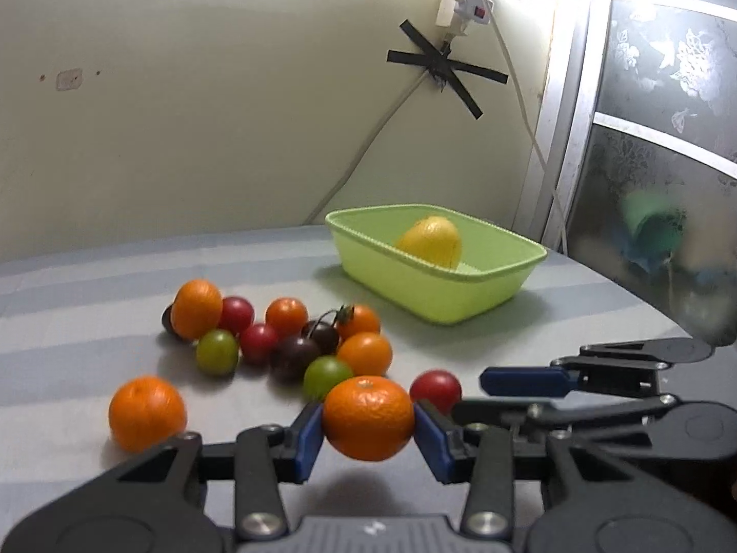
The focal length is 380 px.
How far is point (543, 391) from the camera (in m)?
0.198
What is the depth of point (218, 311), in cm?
21.6
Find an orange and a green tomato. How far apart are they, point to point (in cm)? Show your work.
Orange: pixel (369, 418), depth ≈ 13.1 cm
Green tomato: pixel (326, 372), depth ≈ 19.6 cm
Gap across the image ≈ 2.4 cm
Depth gap = 19.6 − 13.1 = 6.5 cm
Total distance = √(gap across the image² + depth gap²) = √(2.4² + 6.5²) = 6.9 cm
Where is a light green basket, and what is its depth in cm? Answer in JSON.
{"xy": [380, 270], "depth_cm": 30.7}
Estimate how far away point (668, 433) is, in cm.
10.9
